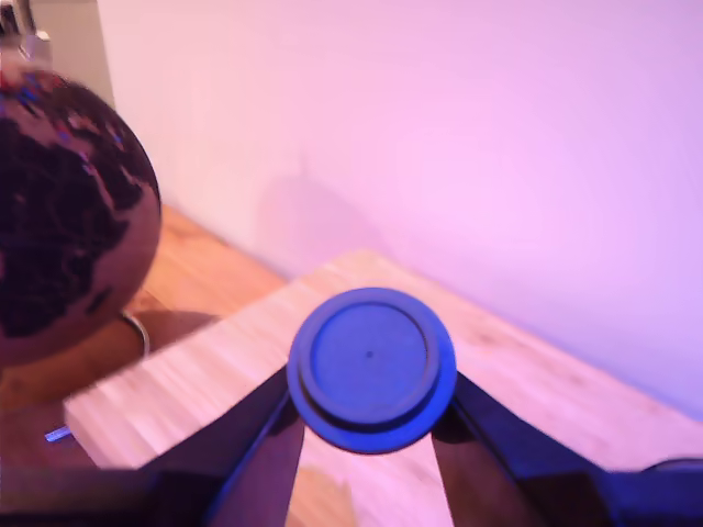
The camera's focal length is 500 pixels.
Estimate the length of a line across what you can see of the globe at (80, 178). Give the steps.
Real size ≈ 20.1 cm
Edge pixels: (80, 85), (80, 340)
Size in pixels = 340 - 85 = 255 px
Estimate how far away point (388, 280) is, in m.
0.45
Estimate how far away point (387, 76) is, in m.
0.46
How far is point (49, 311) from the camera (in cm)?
36.2
